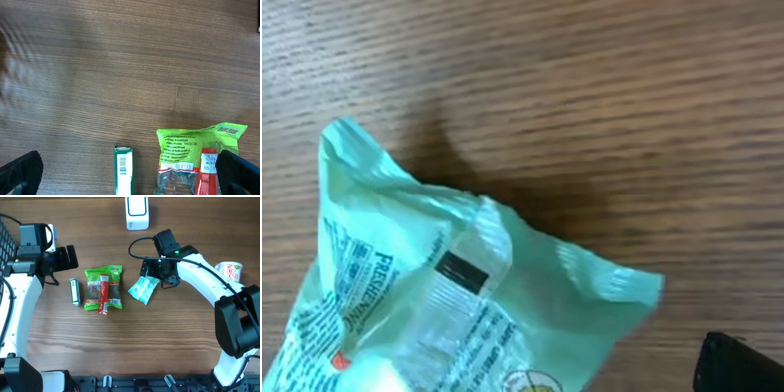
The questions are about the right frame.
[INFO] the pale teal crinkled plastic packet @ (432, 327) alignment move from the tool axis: 0.005 m left, 0.002 m up
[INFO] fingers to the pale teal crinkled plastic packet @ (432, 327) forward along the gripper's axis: 0.005 m
